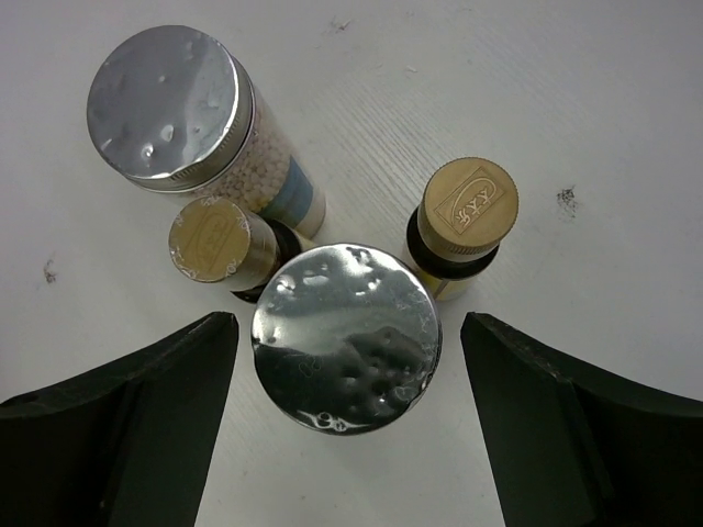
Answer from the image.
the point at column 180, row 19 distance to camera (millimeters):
319
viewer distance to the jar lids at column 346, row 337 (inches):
5.0
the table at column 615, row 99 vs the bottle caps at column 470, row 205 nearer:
bottle caps
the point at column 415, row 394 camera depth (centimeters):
12.3
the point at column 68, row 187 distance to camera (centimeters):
31.2
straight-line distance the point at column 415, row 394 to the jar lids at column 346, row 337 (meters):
0.026
